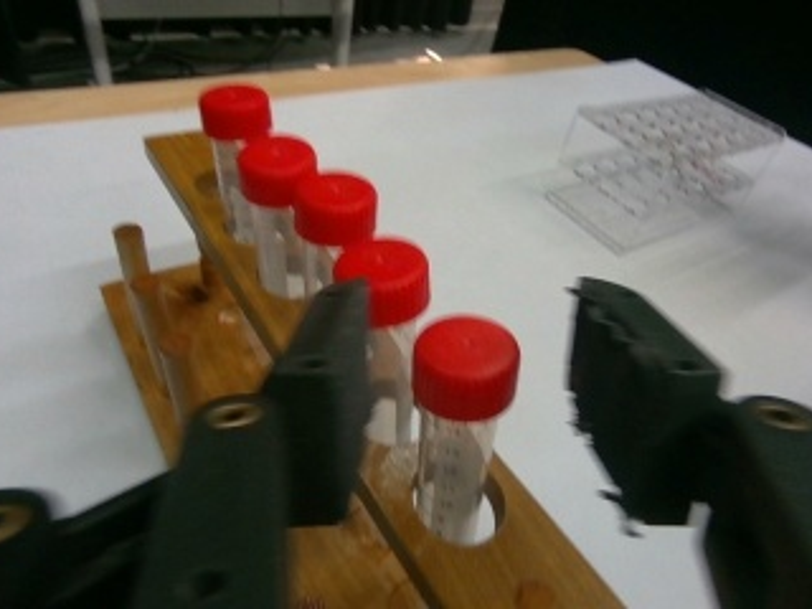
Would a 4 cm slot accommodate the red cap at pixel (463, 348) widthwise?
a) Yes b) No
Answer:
a
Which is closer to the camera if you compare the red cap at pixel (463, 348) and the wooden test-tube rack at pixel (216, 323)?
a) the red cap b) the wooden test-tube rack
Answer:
a
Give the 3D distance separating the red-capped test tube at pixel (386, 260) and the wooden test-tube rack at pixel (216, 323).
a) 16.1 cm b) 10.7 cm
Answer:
a
